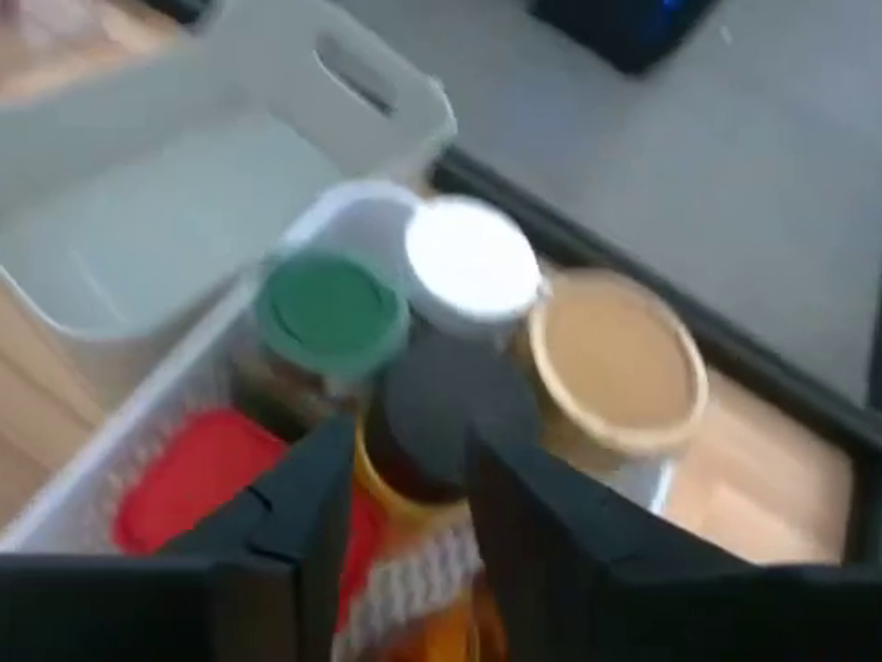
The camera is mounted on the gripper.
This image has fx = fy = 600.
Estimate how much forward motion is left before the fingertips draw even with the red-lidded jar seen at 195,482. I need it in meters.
0.040
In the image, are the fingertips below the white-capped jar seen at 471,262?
yes
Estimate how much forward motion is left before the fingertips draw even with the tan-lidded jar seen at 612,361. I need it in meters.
0.064
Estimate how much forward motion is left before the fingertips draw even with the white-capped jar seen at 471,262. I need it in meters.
0.088
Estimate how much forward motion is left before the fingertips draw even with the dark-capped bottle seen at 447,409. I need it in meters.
0.044
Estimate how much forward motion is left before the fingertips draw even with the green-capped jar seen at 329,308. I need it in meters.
0.064
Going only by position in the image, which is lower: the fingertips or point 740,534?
point 740,534
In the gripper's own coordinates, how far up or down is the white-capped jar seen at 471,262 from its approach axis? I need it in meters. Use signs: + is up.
0.011
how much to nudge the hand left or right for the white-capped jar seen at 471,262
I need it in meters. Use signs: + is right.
0.023
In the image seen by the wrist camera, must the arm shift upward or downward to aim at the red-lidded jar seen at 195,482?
down
